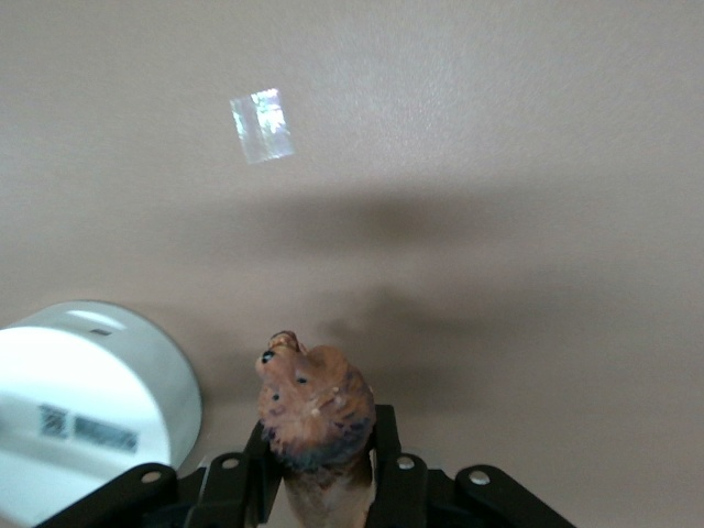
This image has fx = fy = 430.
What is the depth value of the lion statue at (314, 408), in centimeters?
That's 11.9 centimeters.
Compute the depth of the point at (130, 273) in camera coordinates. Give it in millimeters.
The depth is 224 millimeters.
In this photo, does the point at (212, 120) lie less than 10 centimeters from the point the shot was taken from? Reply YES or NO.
NO
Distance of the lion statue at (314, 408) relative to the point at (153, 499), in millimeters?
Around 44 millimeters.
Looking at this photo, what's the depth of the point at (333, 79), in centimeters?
About 19.2 centimeters.
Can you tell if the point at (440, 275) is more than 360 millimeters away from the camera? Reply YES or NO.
NO
